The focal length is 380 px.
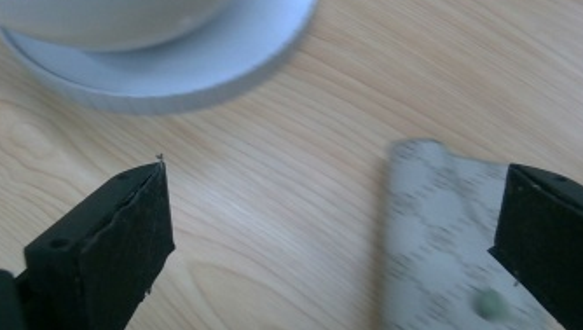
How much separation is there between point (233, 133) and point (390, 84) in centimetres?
8.5

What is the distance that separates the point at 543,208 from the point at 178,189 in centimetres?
13.5

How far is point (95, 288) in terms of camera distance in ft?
0.207

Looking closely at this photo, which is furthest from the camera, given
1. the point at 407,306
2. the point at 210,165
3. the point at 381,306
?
the point at 210,165

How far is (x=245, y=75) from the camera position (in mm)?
177

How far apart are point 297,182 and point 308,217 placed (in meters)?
0.017

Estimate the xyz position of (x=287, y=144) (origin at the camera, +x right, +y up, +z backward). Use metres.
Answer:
(-0.002, 0.010, -0.178)

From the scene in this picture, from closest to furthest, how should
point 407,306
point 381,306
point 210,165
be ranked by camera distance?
point 407,306 → point 381,306 → point 210,165

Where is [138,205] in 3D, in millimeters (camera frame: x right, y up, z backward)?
(-31, -8, -78)

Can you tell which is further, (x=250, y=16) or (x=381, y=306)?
(x=250, y=16)

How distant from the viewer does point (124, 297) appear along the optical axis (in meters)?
0.072

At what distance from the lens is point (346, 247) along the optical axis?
0.524 ft

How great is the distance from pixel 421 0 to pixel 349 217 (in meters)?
0.142

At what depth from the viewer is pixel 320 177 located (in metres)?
0.172

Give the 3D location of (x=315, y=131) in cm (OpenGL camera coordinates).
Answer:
(1.1, 1.6, -18.1)

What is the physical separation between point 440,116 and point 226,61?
110mm

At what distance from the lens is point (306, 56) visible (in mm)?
199

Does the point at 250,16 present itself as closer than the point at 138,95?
No

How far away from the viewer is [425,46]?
0.207 metres

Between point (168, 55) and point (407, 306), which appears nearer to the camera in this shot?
point (407, 306)

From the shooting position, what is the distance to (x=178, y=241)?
0.515 feet

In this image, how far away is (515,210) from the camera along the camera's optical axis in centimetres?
8.2

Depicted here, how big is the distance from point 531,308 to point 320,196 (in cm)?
8.9
